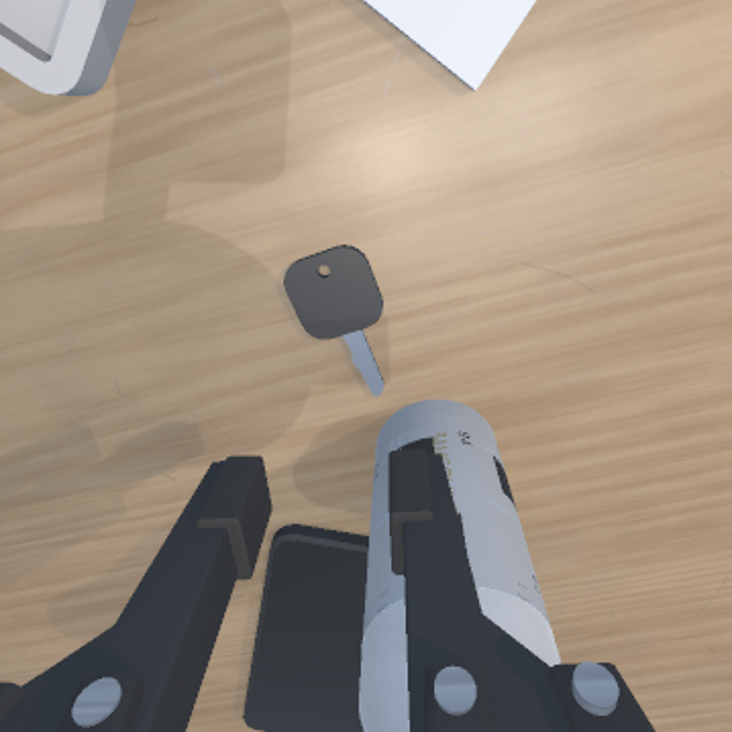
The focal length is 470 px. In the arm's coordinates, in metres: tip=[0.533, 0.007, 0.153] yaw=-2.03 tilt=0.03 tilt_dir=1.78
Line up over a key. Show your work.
Key: pixel (339, 302)
Where the gripper would land: (356, 334)
Offset right in the picture ≈ -0.005 m
Offset up in the picture ≈ 0.012 m
Picture right, in the arm's axes = (cos(yaw), sin(yaw)) = (cos(-2.03), sin(-2.03)) = (-0.443, -0.896)
Picture up, in the arm's axes = (-sin(yaw), cos(yaw)) = (0.896, -0.443)
Move = offset right × picture right + offset up × picture up = -0.005 × (-0.443, -0.896) + 0.012 × (0.896, -0.443) = (0.013, -0.001) m
Target = tip + move = (0.533, 0.007) + (0.013, -0.001) = (0.546, 0.006) m
Length of the move = √(0.013² + (-0.001)²) = 0.013 m
Lined up to begin with (within 0.02 m)? 0.013 < 0.02, so yes
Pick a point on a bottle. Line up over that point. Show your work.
Bottle: pixel (484, 543)
Where the gripper would land: (356, 334)
Offset right in the picture ≈ 0.033 m
Offset up in the picture ≈ -0.028 m
Picture right, in the arm's axes = (cos(yaw), sin(yaw)) = (cos(-2.03), sin(-2.03)) = (-0.443, -0.896)
Picture up, in the arm's axes = (-sin(yaw), cos(yaw)) = (0.896, -0.443)
Move = offset right × picture right + offset up × picture up = 0.033 × (-0.443, -0.896) + (-0.028) × (0.896, -0.443) = (-0.040, -0.017) m
Target = tip + move = (0.533, 0.007) + (-0.040, -0.017) = (0.493, -0.010) m
Length of the move = √((-0.040)² + (-0.017)²) = 0.043 m
Lined up to begin with (within 0.02 m)? 0.043 ≥ 0.02, so no
